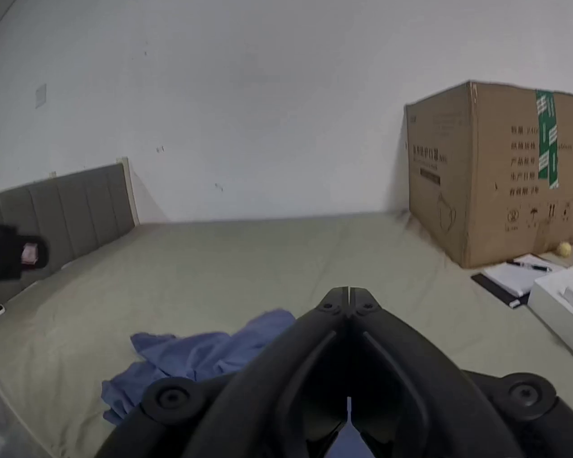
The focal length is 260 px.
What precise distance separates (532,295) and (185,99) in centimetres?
152.4

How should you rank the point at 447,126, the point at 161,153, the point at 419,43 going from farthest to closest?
1. the point at 161,153
2. the point at 419,43
3. the point at 447,126

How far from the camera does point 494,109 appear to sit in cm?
41.9

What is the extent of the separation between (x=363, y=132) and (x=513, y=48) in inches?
39.18

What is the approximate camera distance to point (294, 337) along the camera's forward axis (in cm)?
8.2

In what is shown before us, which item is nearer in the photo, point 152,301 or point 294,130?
point 152,301

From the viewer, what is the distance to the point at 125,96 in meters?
1.19

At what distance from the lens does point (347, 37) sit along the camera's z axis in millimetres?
903

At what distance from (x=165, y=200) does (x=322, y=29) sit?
1.19 meters

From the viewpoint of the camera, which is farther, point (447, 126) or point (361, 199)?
point (361, 199)

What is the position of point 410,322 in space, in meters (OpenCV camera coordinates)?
(0.235, 0.196, 0.453)

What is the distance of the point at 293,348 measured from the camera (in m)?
0.08

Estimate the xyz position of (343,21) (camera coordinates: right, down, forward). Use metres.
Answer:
(0.215, -0.933, 0.875)

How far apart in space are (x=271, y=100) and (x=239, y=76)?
0.20m

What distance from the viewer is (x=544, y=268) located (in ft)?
1.40

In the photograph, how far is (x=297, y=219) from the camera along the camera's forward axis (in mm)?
1201

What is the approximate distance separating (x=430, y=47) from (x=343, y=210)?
90.4cm

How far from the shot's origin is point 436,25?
2.559ft

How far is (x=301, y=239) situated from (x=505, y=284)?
0.68 metres

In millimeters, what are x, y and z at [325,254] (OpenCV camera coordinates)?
(120, 83, 809)

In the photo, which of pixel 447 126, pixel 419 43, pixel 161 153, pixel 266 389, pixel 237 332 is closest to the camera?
pixel 266 389

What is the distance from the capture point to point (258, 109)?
3.605 ft
